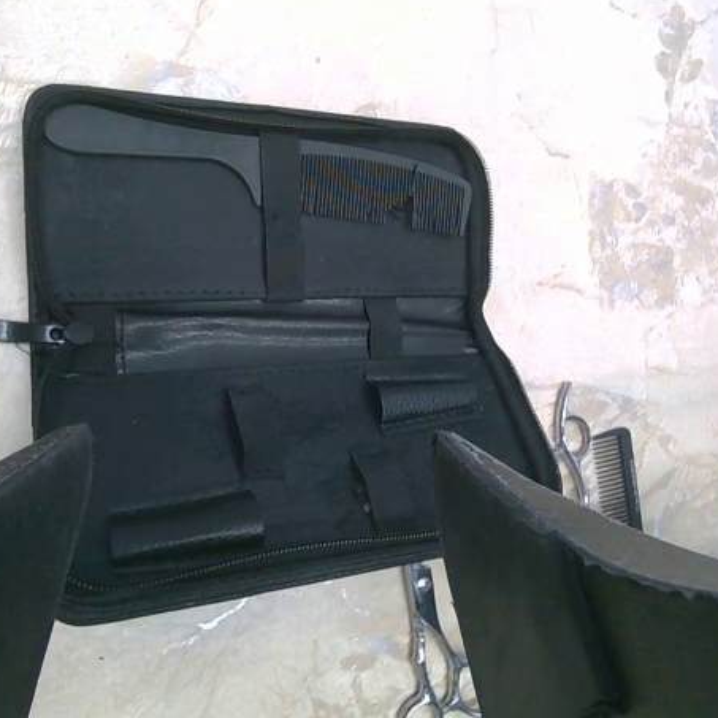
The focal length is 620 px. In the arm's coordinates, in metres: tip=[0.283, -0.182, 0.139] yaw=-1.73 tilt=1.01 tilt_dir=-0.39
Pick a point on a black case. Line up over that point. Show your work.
Black case: at (259, 281)
Where the gripper would land: (179, 435)
Gap right in the image: about 0.038 m
Gap up in the image: about 0.068 m
Image right, in the arm's axes = (cos(yaw), sin(yaw)) = (cos(-1.73), sin(-1.73)) = (-0.159, -0.987)
Image up, in the arm's axes = (-sin(yaw), cos(yaw)) = (0.987, -0.159)
Move = gap right * image right + gap up * image up = 0.038 * (-0.159, -0.987) + 0.068 * (0.987, -0.159) = (0.061, -0.048) m
Target = tip + move = (0.283, -0.182) + (0.061, -0.048) = (0.344, -0.230) m
Distance to move = sqrt(0.061^2 + (-0.048)^2) = 0.078 m
Lined up to begin with (within 0.02 m)? 0.078 >= 0.02, so no
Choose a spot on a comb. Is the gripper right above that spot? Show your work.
Comb: at (611, 447)
Where the gripper would land: (179, 435)
Gap right in the image: about 0.258 m
Gap up in the image: about -0.009 m
Image right, in the arm's axes = (cos(yaw), sin(yaw)) = (cos(-1.73), sin(-1.73)) = (-0.159, -0.987)
Image up, in the arm's axes = (-sin(yaw), cos(yaw)) = (0.987, -0.159)
Move = gap right * image right + gap up * image up = 0.258 * (-0.159, -0.987) + (-0.009) * (0.987, -0.159) = (-0.050, -0.253) m
Target = tip + move = (0.283, -0.182) + (-0.050, -0.253) = (0.233, -0.435) m
Distance to move = sqrt((-0.050)^2 + (-0.253)^2) = 0.258 m
Lined up (within 0.02 m)? 0.258 >= 0.02, so no
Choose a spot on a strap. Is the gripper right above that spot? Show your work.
Strap: at (279, 148)
Where the gripper would land: (179, 435)
Gap right in the image: about 0.044 m
Gap up in the image: about 0.129 m
Image right, in the arm's axes = (cos(yaw), sin(yaw)) = (cos(-1.73), sin(-1.73)) = (-0.159, -0.987)
Image up, in the arm's axes = (-sin(yaw), cos(yaw)) = (0.987, -0.159)
Move = gap right * image right + gap up * image up = 0.044 * (-0.159, -0.987) + 0.129 * (0.987, -0.159) = (0.120, -0.064) m
Target = tip + move = (0.283, -0.182) + (0.120, -0.064) = (0.403, -0.246) m
Distance to move = sqrt(0.120^2 + (-0.064)^2) = 0.136 m
Lined up (within 0.02 m)? 0.136 >= 0.02, so no
